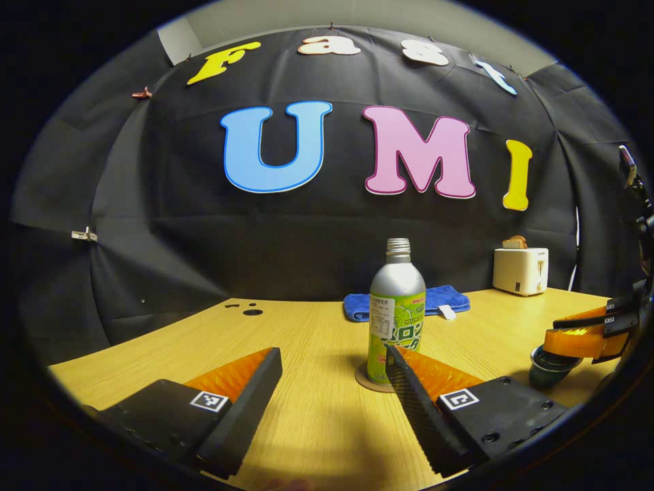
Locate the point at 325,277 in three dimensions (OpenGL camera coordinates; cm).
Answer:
(-0.4, -9.3, -54.6)

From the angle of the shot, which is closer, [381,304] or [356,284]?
[381,304]

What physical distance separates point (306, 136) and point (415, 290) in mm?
506

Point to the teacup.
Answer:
(549,368)

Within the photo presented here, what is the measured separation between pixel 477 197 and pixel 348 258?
0.44 metres

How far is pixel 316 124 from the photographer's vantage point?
0.50 meters

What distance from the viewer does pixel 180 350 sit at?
0.28m

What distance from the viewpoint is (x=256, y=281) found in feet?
1.81

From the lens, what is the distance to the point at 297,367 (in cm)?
26.5

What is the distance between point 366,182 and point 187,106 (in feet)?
2.35

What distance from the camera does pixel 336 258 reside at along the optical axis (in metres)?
0.54

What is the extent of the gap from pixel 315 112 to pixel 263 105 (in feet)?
0.55

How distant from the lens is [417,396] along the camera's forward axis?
0.252ft

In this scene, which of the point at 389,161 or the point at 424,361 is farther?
the point at 389,161

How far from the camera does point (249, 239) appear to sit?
54.0 cm

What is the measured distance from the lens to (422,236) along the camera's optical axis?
0.54 meters

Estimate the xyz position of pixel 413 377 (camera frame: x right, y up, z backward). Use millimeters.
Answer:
(49, -85, -96)

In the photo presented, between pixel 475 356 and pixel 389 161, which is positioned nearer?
pixel 475 356
